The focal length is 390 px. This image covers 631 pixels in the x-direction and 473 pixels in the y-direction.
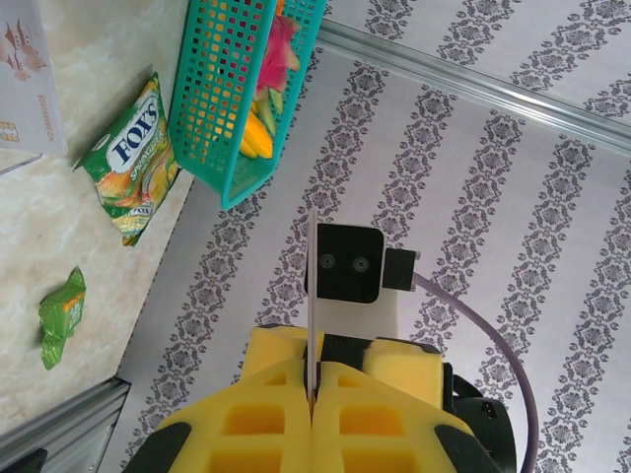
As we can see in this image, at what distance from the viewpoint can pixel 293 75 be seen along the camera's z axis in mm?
640

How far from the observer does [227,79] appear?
0.431 metres

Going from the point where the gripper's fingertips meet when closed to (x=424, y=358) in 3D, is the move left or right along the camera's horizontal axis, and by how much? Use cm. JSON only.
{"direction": "right", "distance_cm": 3.7}

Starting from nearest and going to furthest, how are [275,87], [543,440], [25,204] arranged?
1. [25,204]
2. [275,87]
3. [543,440]

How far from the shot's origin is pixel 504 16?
1.958 feet

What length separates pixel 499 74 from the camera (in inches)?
27.13

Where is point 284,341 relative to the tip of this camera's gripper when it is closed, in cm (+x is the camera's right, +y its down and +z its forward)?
(-0.9, -0.1, 3.5)

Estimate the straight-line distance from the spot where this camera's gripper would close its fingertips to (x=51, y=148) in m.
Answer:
0.212

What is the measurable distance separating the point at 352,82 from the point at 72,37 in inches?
21.01

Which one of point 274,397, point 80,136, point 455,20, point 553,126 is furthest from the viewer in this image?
point 553,126

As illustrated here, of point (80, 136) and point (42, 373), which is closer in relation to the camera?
point (80, 136)

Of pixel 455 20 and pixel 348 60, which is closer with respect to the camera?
pixel 455 20

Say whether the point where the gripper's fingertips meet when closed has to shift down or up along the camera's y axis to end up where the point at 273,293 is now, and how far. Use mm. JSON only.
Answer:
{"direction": "down", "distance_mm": 62}

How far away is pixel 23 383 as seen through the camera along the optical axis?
1.290ft

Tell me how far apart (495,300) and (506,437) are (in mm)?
512

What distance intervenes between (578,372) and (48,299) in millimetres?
812

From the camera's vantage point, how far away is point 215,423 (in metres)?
0.063

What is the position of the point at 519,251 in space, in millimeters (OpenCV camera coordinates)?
(381, 22, 699)

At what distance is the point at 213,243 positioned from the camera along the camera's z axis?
71.2 cm

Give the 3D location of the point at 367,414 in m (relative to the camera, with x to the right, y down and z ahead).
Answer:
(0.011, 0.032, 0.071)

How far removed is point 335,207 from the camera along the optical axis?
0.716m

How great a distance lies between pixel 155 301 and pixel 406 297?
17.89 inches

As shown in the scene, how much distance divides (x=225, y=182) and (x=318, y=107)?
0.350 metres

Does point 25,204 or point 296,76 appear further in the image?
point 296,76

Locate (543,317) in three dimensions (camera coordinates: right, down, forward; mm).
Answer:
(420, 140, 688)

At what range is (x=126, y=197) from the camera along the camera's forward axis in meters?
0.397

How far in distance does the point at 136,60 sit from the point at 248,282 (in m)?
0.418
